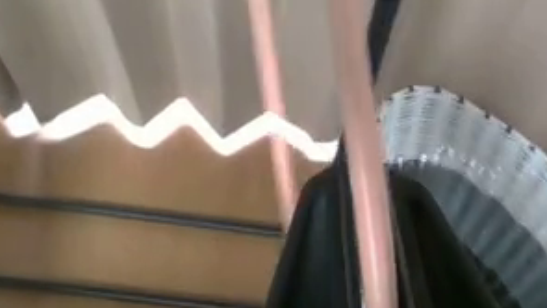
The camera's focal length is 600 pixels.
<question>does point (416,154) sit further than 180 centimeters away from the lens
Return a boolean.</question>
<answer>False</answer>
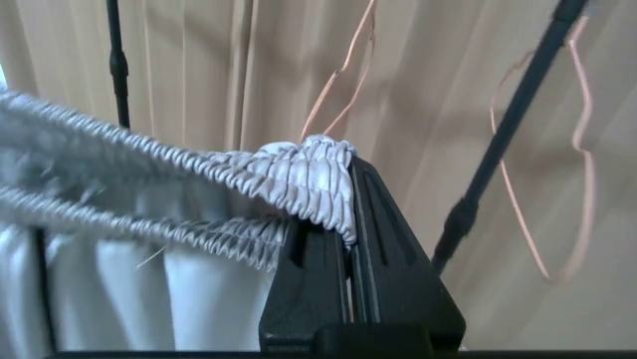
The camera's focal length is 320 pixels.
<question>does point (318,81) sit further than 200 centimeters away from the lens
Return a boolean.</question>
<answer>False</answer>
